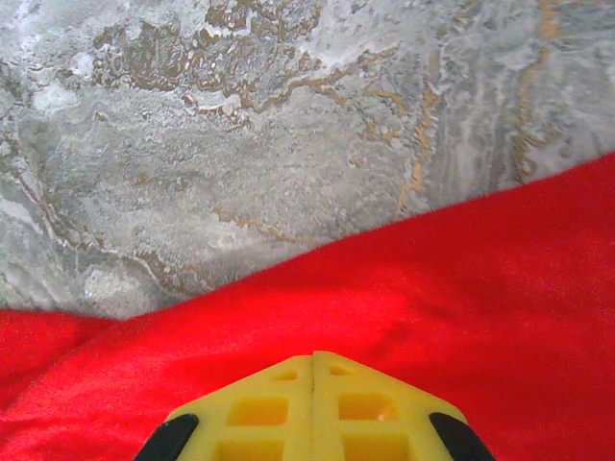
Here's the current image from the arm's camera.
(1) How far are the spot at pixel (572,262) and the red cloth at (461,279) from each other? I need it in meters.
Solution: approx. 0.025 meters
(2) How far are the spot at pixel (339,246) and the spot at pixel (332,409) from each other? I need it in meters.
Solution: approx. 0.062 meters
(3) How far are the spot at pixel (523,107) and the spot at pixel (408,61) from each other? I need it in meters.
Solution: approx. 0.035 meters
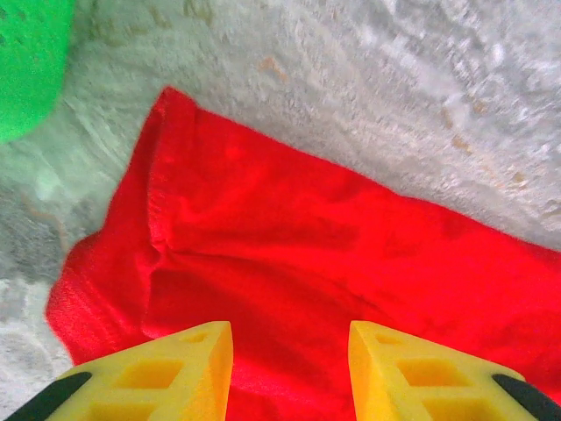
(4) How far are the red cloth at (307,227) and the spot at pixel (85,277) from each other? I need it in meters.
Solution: approx. 0.102 meters
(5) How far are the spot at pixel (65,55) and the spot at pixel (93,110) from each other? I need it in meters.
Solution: approx. 0.024 meters
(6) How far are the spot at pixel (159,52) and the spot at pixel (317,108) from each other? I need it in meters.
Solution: approx. 0.076 meters
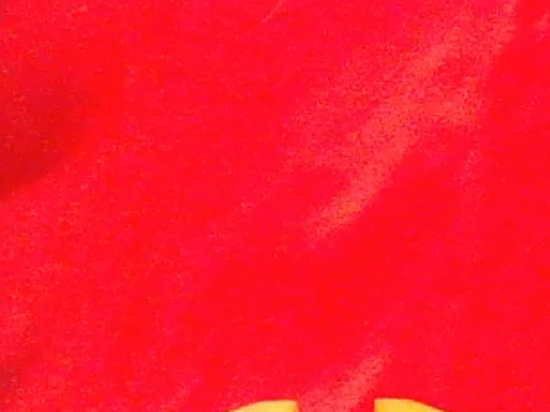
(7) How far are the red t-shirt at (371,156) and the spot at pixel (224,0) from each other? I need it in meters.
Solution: approx. 0.048 meters
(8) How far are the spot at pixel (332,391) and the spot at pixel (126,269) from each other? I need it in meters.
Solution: approx. 0.052 meters
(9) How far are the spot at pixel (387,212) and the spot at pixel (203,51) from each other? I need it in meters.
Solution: approx. 0.055 meters
